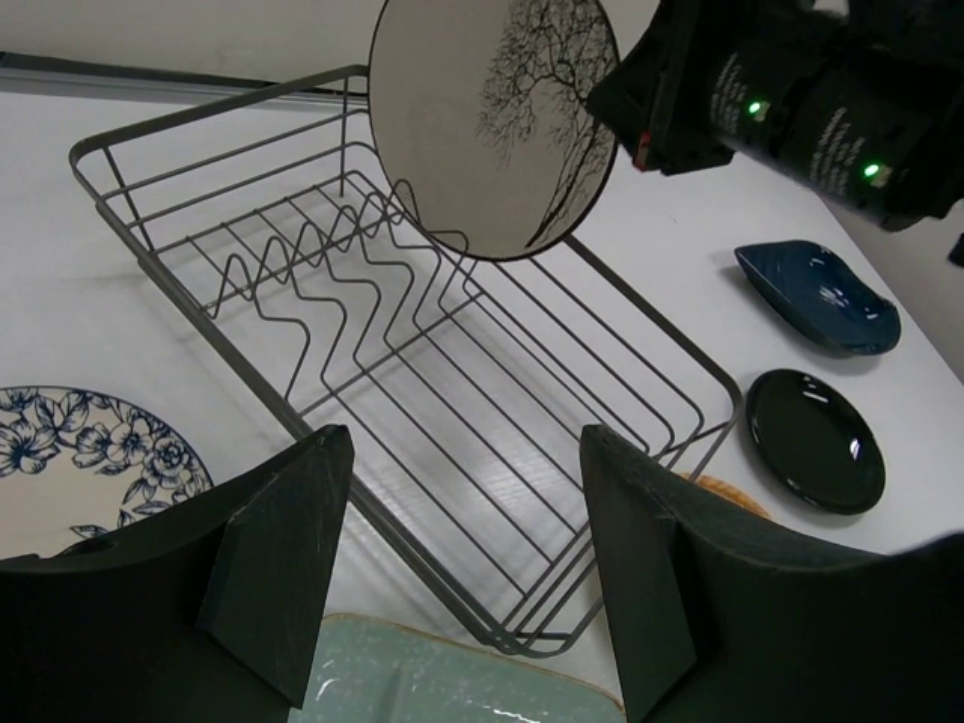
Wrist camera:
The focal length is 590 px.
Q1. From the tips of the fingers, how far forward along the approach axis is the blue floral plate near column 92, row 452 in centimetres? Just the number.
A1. 10.3

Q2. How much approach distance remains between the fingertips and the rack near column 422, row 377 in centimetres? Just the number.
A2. 20.4

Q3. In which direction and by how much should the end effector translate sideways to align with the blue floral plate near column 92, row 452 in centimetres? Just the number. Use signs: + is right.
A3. -23.3

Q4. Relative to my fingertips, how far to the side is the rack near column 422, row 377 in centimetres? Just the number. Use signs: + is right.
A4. -4.3

